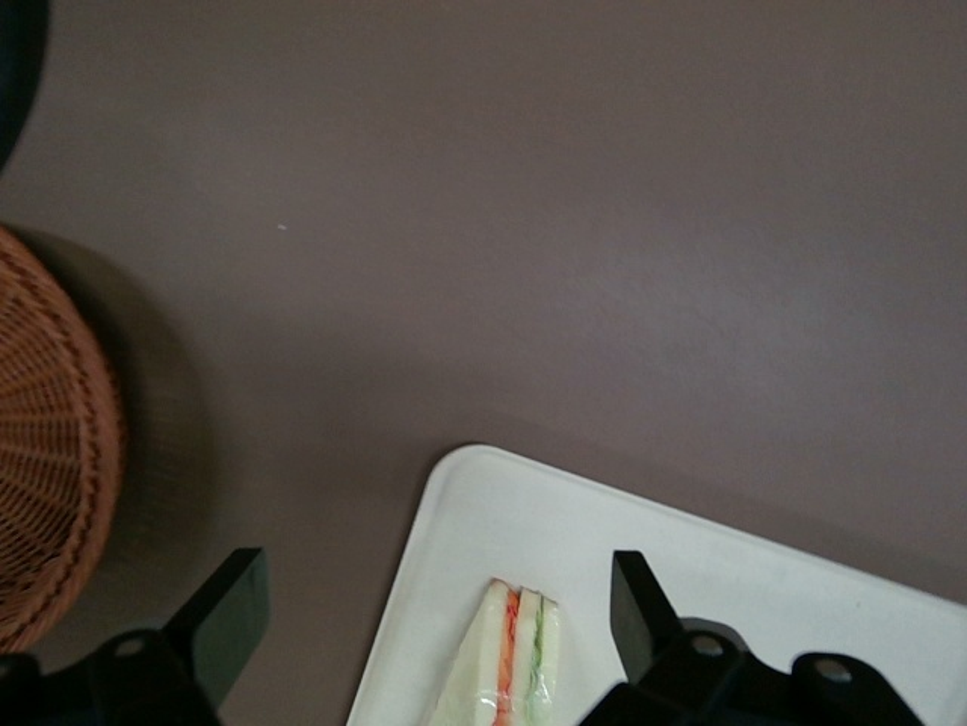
Input: What's the left-right, up-down, front-back correction to get the jaws on the sandwich located at [506, 658] in mm?
Output: right by 25, then down by 152, then forward by 168
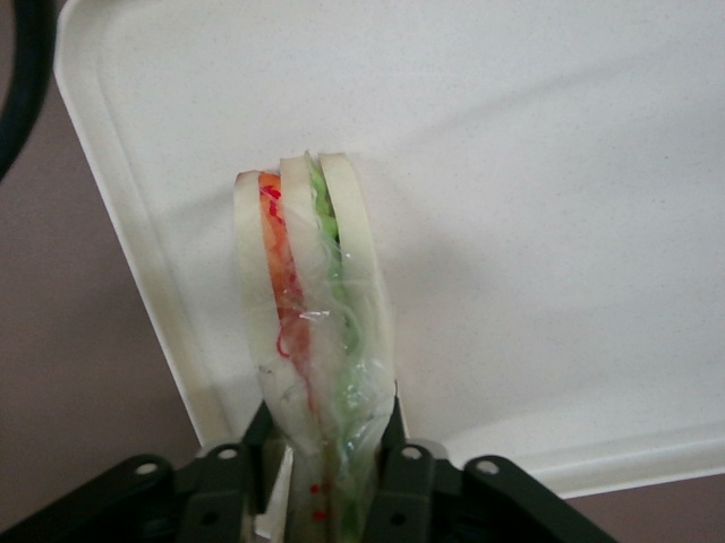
Input: What's the left-right, up-down, front-back correction to get the jaws on the sandwich located at [312, 328] in mm?
Output: left by 4, then up by 41, then back by 22
